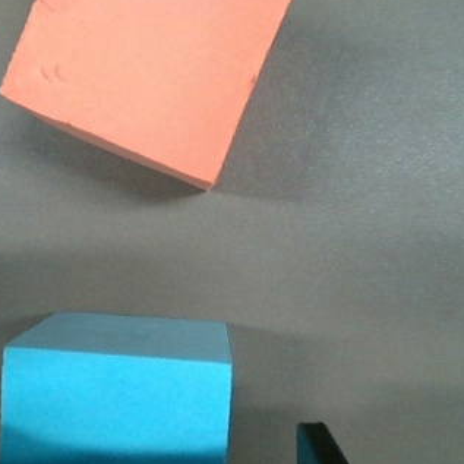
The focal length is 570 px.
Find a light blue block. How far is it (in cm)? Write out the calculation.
Pixel: (114, 422)
Opposite edges: (0, 436), (226, 451)
Apparent size = √((226 − 0)² + (451 − 436)²) = 226 px
Physical size ≈ 6.0 cm
Distance = focal length × physical size / apparent size = 570 × 6.0 / 226 = 15.1 cm
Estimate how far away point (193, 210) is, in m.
0.205
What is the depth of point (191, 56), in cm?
14.4
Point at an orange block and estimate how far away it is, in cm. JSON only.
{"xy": [157, 13], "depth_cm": 14.4}
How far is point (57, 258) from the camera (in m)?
0.209
